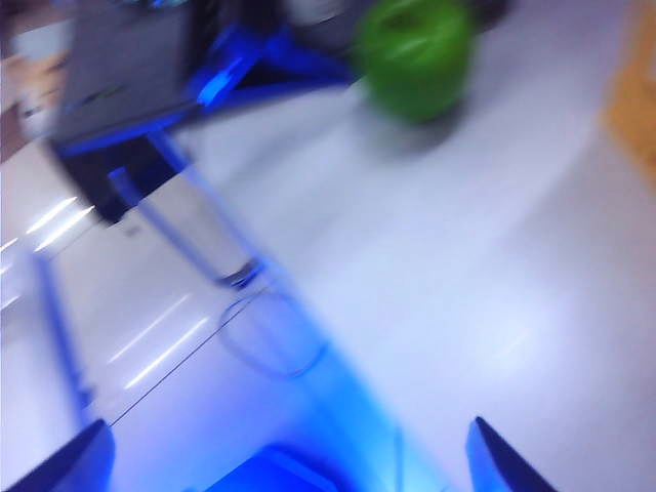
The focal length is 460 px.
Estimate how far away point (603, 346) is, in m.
0.24
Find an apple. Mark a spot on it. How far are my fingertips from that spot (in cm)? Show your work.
Where the fingertips would meet: at (290, 426), depth ~ 9.6 cm
Apple: at (416, 57), depth ~ 28.7 cm
Ahead = object depth - fingertip depth = 28.7 - 9.6 = 19.1 cm
Right of the fingertips ~ 6.0 cm
Down from the fingertips ~ -15.1 cm
Straight-line distance = sqrt(ahead**2 + right**2 + down**2) = sqrt(19.1**2 + 6.0**2 + (-15.1)**2) = 25.1 cm
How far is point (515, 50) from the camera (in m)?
0.35
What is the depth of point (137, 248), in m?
1.36
